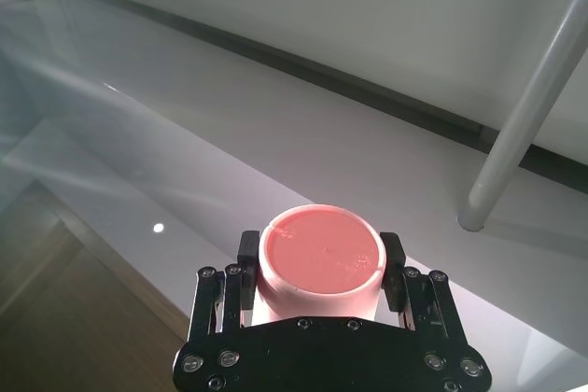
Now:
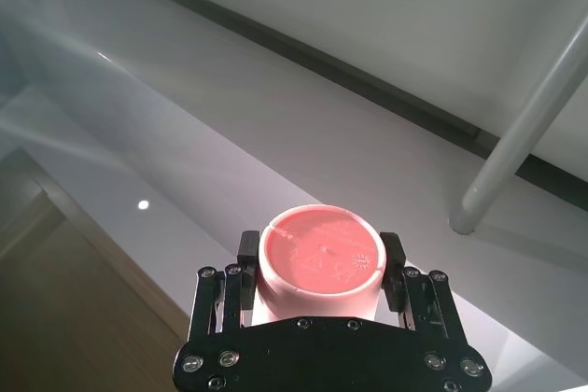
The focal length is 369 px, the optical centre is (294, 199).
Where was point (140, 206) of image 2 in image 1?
[155, 229]
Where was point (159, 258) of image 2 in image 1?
[175, 278]
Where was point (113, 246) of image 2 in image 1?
[130, 270]
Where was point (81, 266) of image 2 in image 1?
[100, 292]
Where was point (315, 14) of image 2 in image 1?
[309, 28]
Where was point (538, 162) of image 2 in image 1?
[543, 153]
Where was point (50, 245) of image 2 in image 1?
[70, 273]
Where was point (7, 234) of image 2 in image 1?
[29, 265]
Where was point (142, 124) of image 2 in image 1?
[150, 149]
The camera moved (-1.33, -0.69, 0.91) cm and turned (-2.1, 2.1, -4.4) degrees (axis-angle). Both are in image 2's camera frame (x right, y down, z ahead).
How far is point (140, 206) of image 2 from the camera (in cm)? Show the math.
In image 1: (155, 229)
Lens distortion: small
Corrected for the turn = (155, 229) rotated by (2.1, -2.1, 4.4) degrees = (138, 204)
Shift in x = 138 − 140 = -2 px, too small to triangulate
Depth ≈ 138.3 cm
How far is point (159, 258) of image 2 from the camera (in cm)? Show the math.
In image 1: (175, 278)
Lens distortion: small
Corrected for the turn = (175, 278) rotated by (2.1, -2.1, 4.4) degrees = (155, 255)
Shift in x = 155 − 159 = -4 px, too small to triangulate
Depth ≈ 125.1 cm
